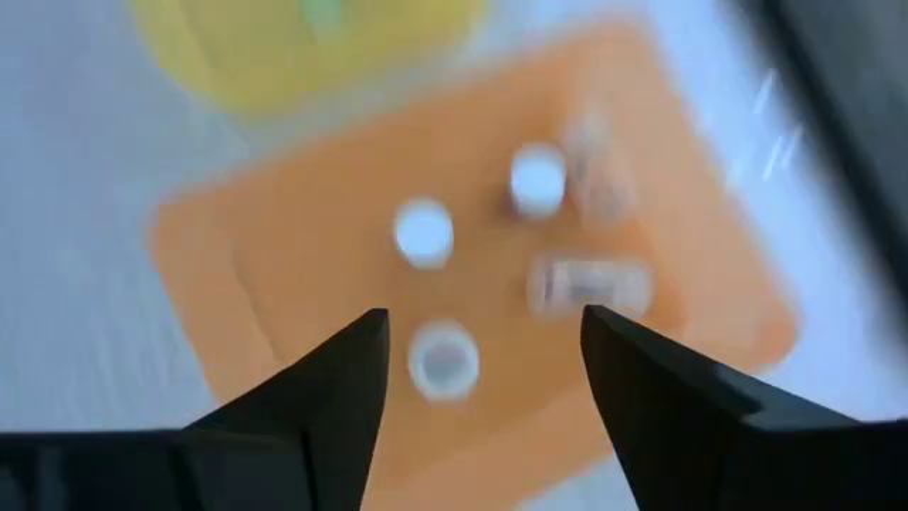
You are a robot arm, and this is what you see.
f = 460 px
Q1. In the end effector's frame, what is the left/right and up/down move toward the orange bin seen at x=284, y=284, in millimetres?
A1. The sideways and vertical offset from the gripper's axis to the orange bin seen at x=284, y=284 is 111 millimetres to the left and 55 millimetres down.

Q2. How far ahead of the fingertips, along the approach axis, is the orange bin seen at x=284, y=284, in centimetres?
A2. The orange bin seen at x=284, y=284: 15.2 centimetres.

